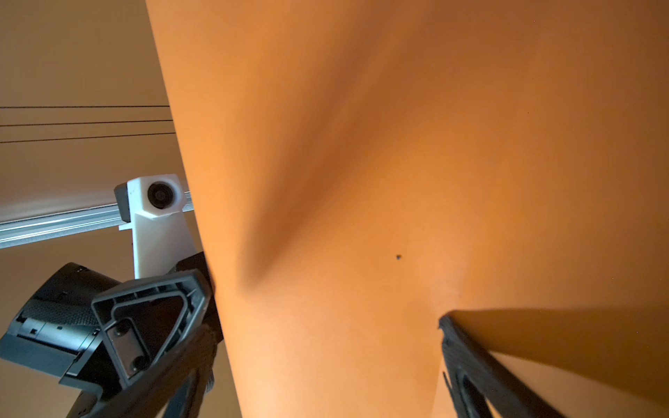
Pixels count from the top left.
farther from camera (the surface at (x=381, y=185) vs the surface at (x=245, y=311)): surface at (x=245, y=311)
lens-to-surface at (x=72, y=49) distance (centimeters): 23
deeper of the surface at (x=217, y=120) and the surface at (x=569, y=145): surface at (x=217, y=120)
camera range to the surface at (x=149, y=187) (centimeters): 19
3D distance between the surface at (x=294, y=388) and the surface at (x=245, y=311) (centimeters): 5
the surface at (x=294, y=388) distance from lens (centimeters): 14
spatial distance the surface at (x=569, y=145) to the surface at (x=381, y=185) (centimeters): 5
